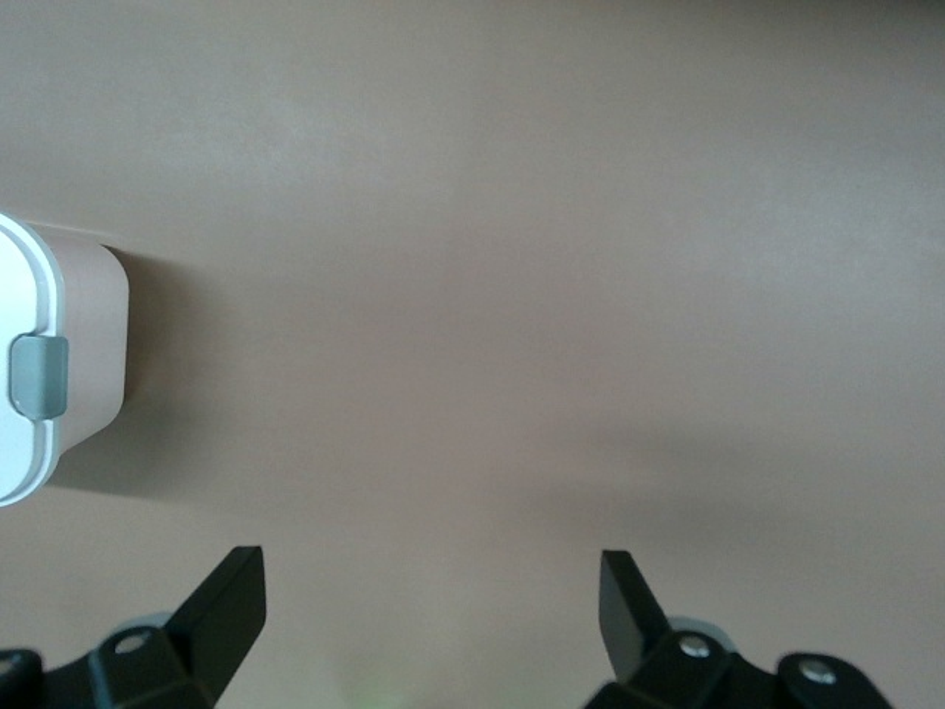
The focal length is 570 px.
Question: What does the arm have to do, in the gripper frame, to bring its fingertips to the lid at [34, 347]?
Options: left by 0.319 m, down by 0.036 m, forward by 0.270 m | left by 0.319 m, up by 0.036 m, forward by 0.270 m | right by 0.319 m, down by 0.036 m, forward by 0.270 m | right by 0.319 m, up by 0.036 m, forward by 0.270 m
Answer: left by 0.319 m, up by 0.036 m, forward by 0.270 m

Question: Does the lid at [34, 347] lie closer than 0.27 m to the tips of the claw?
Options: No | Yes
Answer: No

